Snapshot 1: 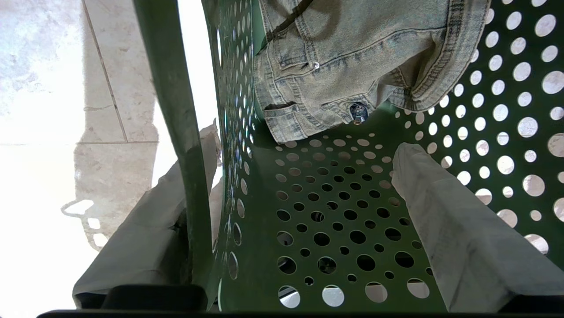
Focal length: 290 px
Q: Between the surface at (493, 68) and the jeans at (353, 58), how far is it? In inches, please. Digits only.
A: 5
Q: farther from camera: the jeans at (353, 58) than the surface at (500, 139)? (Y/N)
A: Y.
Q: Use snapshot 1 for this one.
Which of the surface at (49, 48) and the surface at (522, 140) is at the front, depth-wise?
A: surface at (522, 140)
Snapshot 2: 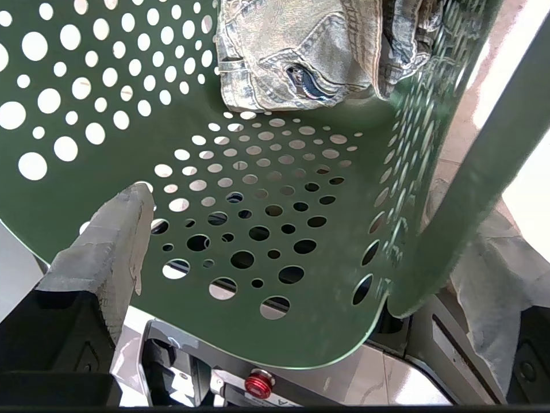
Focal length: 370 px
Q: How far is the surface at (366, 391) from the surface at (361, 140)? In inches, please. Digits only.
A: 9
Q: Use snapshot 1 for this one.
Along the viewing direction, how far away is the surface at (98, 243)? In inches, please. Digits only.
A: 24
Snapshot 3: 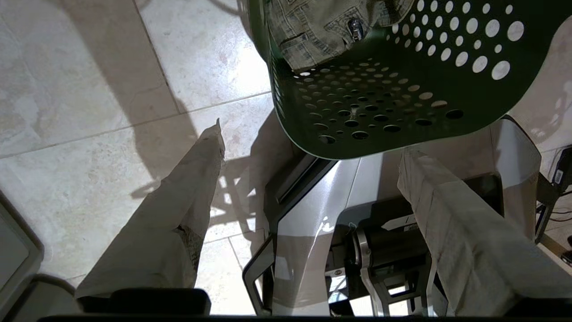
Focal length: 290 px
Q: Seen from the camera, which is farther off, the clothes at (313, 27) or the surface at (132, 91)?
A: surface at (132, 91)
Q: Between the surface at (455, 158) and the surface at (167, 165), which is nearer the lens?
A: surface at (455, 158)
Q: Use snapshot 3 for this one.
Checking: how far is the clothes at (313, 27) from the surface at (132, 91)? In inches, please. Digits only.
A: 15
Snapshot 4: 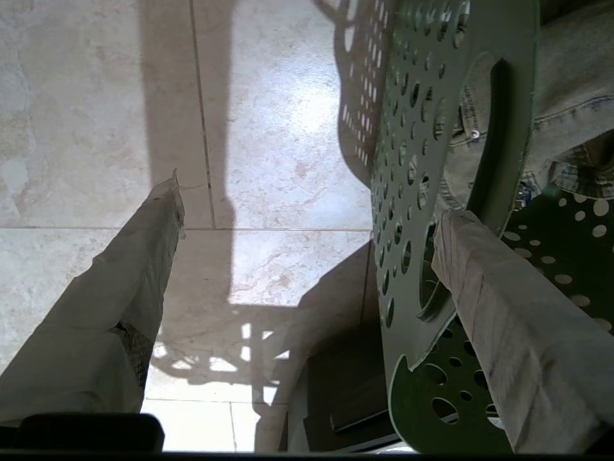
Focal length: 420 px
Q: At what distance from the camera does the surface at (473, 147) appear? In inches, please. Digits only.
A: 16
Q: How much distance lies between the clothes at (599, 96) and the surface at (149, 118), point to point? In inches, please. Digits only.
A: 18
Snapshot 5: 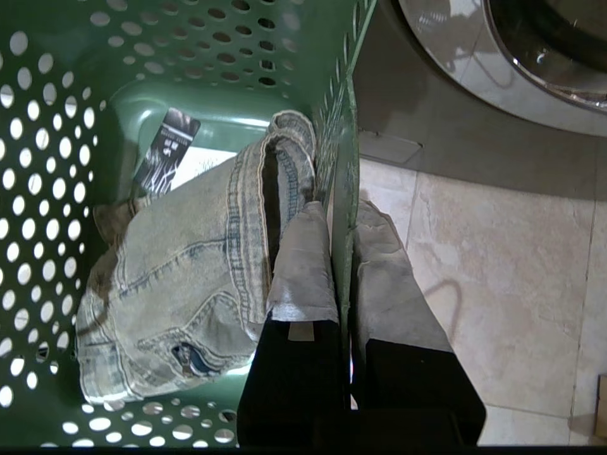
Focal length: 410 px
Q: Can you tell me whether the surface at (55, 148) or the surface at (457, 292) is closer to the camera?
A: surface at (55, 148)
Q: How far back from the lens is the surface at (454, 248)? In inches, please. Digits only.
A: 30
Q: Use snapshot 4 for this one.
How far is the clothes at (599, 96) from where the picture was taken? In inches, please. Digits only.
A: 13
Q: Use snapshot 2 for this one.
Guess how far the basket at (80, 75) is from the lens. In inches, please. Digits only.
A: 11
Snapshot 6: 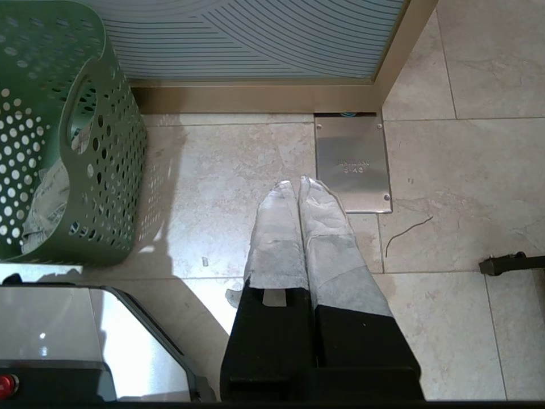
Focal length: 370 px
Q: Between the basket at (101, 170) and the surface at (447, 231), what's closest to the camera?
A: basket at (101, 170)
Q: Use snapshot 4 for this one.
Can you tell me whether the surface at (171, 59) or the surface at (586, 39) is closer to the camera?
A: surface at (586, 39)
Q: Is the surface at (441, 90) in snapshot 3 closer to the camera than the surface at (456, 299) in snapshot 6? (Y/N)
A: Y.
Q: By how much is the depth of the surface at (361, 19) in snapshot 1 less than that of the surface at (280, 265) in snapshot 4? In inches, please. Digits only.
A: 13
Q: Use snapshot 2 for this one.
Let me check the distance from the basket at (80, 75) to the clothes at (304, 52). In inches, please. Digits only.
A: 7
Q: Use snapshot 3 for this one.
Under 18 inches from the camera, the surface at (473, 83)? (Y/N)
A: Y.
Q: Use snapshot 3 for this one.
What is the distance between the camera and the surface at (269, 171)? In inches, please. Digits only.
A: 28
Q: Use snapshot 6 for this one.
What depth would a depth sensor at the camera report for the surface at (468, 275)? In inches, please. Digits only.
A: 29
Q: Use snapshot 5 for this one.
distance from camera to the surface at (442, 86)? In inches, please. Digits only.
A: 17
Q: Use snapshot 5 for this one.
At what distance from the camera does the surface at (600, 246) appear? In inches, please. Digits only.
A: 30
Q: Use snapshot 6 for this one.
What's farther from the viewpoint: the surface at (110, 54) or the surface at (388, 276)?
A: surface at (388, 276)
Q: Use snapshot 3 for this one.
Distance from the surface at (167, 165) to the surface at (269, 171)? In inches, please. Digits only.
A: 9
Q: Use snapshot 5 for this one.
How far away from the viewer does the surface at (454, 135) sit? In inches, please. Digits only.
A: 22
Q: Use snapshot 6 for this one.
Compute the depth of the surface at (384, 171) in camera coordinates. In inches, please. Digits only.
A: 31
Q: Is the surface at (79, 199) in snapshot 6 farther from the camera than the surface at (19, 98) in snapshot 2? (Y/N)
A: Y.
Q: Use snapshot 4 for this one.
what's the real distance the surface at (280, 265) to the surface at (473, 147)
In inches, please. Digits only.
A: 12
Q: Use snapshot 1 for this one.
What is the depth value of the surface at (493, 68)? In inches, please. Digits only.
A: 9
